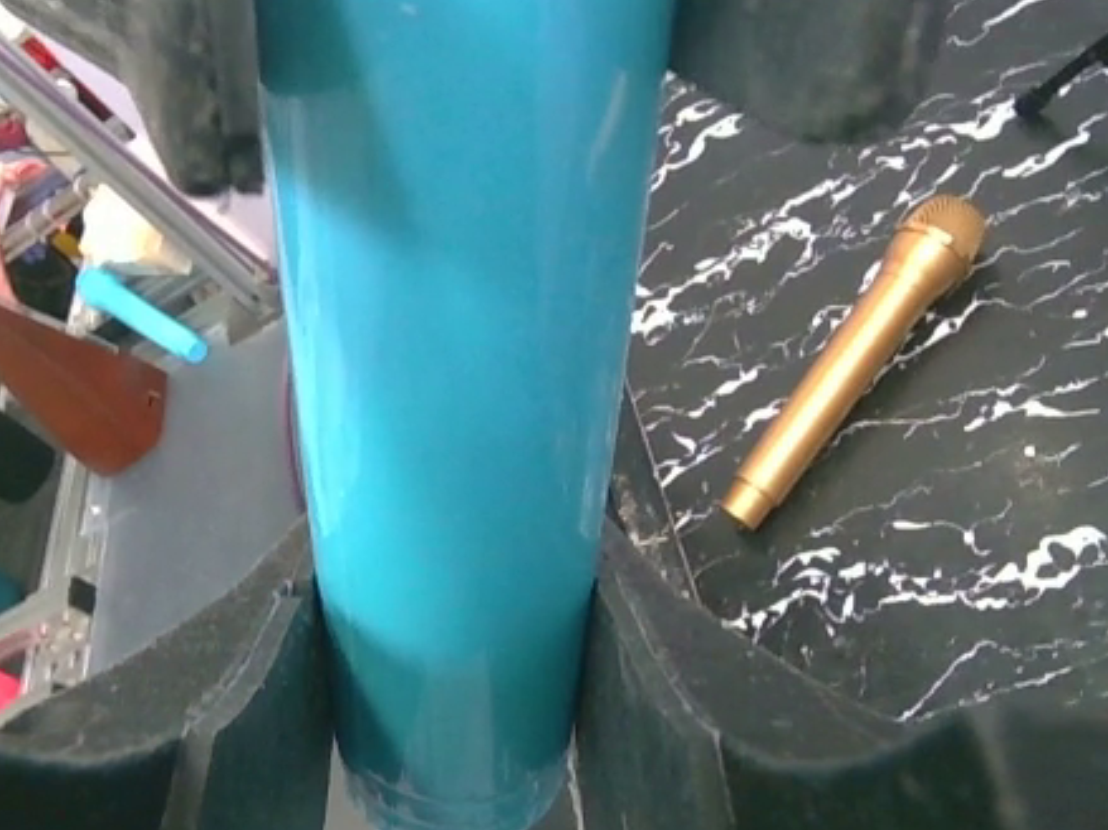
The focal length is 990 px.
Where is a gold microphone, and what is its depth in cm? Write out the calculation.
Location: (932, 253)
Opposite edges: (750, 527), (964, 203)
Span in the image = √((964 − 750)² + (527 − 203)²) = 388 px
Actual span ≈ 23.0 cm
Distance = focal length × actual span ÷ span in the image = 990 × 23.0 ÷ 388 = 58.7 cm
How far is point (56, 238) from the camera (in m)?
1.46
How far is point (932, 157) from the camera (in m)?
0.66
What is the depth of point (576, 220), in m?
0.08
